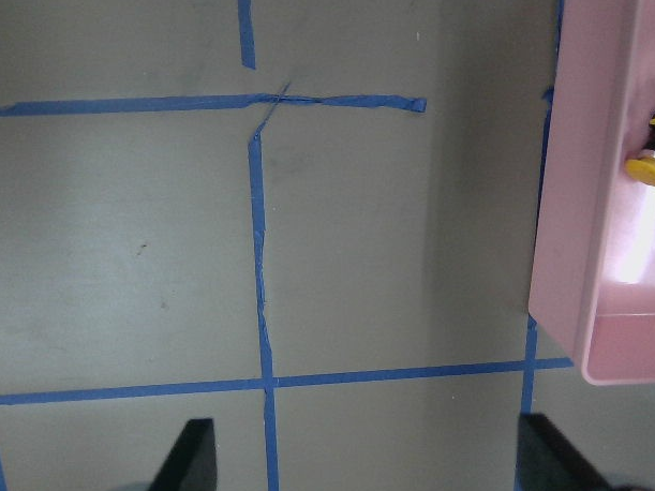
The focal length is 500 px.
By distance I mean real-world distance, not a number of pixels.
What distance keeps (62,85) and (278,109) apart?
6.22 inches

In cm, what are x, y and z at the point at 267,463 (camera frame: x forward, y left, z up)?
(44.6, 5.4, -19.6)

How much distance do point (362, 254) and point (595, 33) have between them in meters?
0.225

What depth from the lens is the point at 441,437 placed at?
454 millimetres

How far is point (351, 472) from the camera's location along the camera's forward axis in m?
0.454

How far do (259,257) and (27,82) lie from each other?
21.3cm

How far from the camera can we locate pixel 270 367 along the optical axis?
0.425 meters

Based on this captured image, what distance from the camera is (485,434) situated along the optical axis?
1.499ft

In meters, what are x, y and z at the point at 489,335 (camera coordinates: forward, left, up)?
(0.435, -0.141, -0.078)

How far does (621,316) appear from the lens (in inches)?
17.24

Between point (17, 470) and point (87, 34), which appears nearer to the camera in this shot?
point (87, 34)

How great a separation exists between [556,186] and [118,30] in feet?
1.136

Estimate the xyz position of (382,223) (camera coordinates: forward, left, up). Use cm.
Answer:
(40.5, -4.4, 1.8)

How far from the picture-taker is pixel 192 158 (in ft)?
1.253

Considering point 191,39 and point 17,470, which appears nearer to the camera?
point 191,39

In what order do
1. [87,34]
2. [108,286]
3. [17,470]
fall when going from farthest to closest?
[17,470] > [108,286] > [87,34]

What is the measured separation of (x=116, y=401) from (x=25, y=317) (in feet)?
0.331

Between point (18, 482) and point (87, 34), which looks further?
point (18, 482)

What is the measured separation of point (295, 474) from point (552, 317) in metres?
0.262

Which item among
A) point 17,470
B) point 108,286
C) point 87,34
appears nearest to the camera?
point 87,34

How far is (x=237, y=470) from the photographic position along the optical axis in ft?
1.459

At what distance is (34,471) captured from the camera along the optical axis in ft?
1.411

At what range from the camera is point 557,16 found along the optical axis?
379 mm
